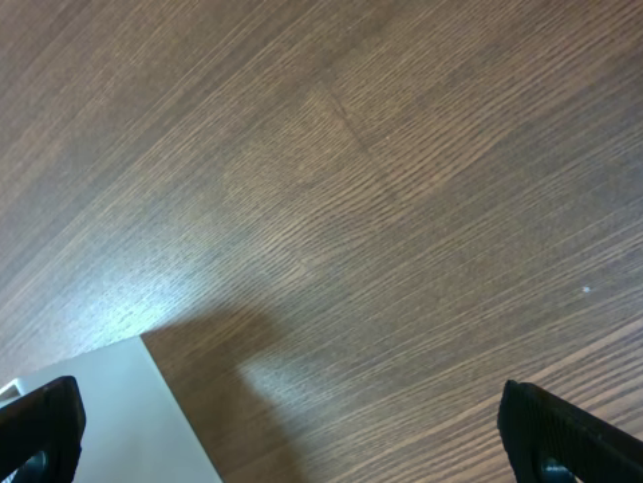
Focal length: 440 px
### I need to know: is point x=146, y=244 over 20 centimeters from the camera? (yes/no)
Yes

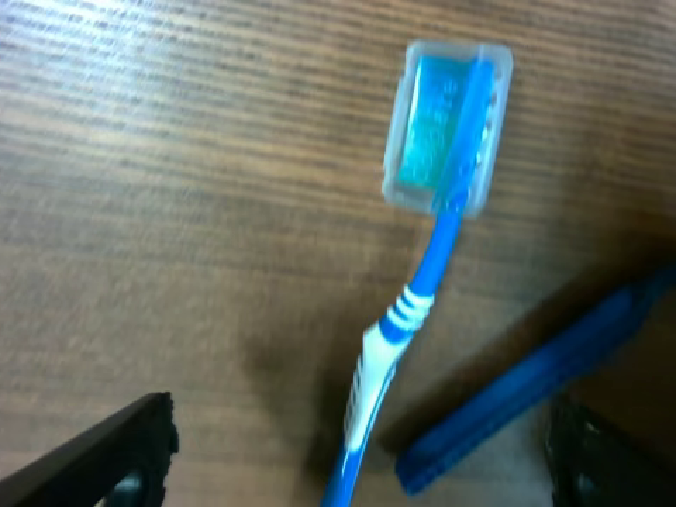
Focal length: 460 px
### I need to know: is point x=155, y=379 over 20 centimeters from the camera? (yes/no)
No

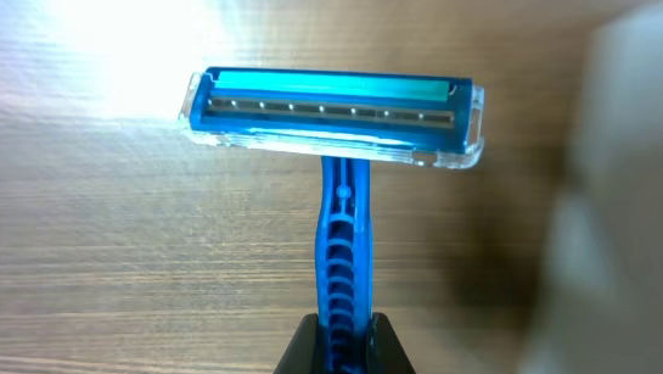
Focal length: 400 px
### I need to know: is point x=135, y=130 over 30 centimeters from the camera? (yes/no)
No

